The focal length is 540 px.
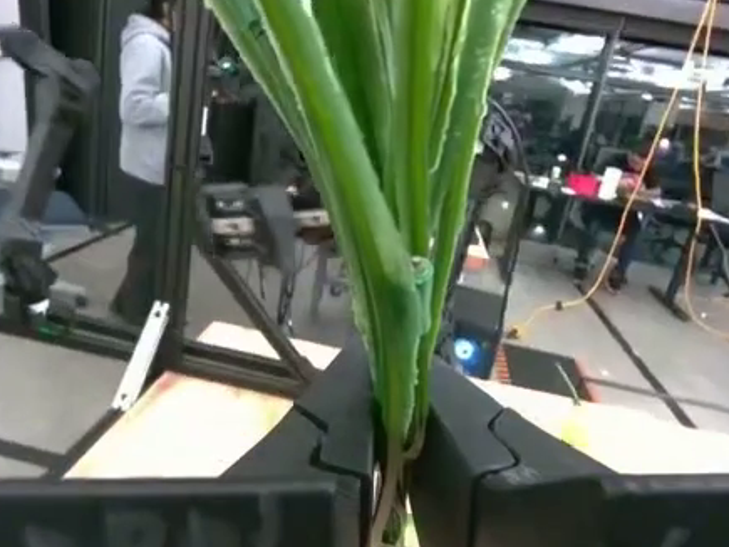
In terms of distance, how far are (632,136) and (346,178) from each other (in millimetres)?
4866

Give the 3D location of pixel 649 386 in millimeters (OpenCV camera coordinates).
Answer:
(1487, 591, 2893)

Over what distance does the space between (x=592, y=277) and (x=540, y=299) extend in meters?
0.766

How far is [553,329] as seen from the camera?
344.6 centimetres

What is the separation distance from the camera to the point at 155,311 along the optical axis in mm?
763

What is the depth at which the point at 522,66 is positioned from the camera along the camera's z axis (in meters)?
4.459

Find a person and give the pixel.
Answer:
(155,93)

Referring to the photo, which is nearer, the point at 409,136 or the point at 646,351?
the point at 409,136

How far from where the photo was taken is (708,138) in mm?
4253

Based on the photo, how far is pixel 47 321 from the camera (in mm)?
844

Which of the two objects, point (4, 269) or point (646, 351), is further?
point (646, 351)

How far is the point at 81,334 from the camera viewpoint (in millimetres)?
846

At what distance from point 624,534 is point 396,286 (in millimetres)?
45

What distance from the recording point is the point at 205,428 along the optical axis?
2.282 feet

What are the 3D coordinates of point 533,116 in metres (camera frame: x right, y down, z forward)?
(1.378, -1.282, 4.495)

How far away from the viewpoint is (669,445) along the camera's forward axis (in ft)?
1.841

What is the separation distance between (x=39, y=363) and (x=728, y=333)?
415.0 centimetres
